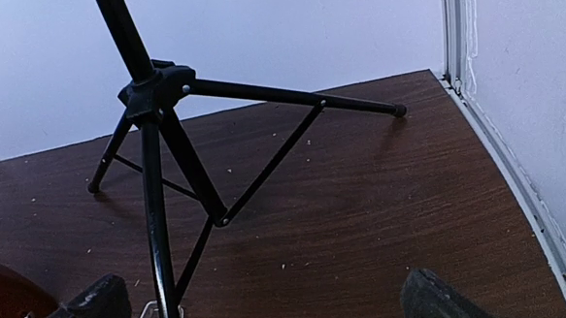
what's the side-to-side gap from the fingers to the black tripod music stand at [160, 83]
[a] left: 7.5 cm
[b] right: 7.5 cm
[a] left: 7.5 cm

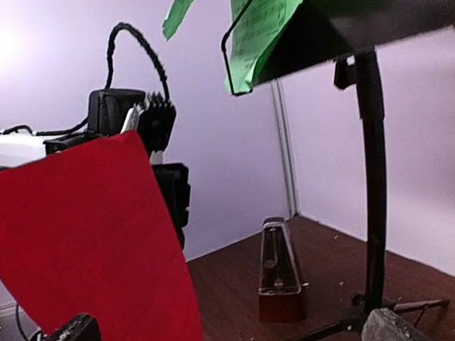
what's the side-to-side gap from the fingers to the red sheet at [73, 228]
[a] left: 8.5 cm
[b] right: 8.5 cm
[a] left: 8.5 cm

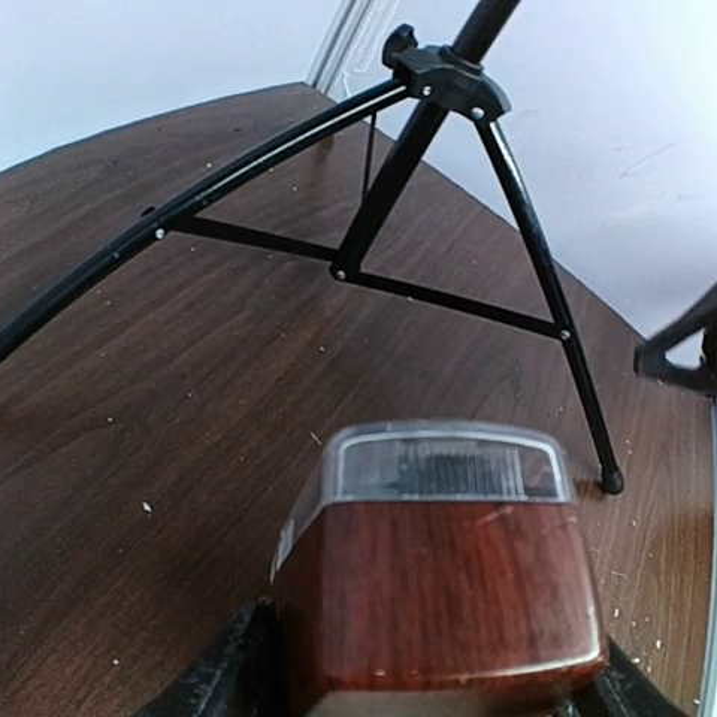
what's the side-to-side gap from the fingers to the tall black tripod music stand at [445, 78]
Right: 1.5 cm.

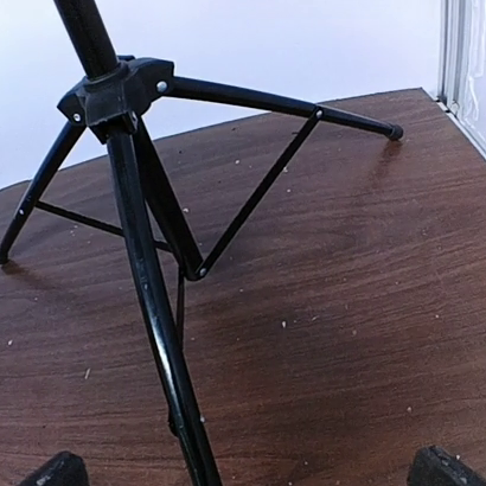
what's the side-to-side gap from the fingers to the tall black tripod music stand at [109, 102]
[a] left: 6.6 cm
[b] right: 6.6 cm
[a] left: 6.6 cm

